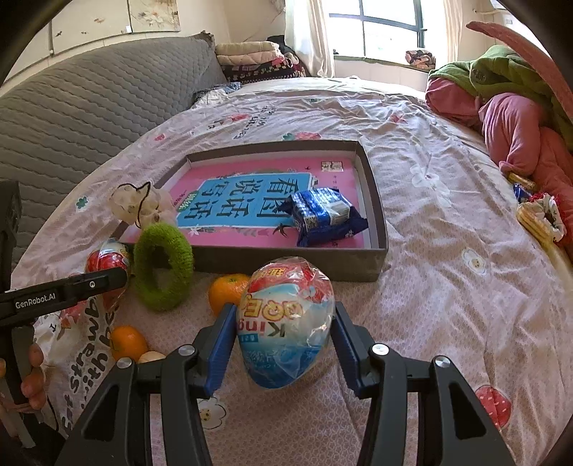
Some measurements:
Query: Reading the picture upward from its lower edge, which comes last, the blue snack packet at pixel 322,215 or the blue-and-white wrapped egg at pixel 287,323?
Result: The blue snack packet.
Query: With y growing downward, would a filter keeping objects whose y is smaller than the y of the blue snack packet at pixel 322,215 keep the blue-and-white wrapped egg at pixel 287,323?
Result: No.
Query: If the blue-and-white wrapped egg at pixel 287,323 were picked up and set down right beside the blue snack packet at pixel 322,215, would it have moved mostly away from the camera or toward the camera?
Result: Away from the camera.
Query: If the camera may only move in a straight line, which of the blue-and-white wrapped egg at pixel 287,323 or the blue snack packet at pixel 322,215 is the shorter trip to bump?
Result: The blue-and-white wrapped egg.
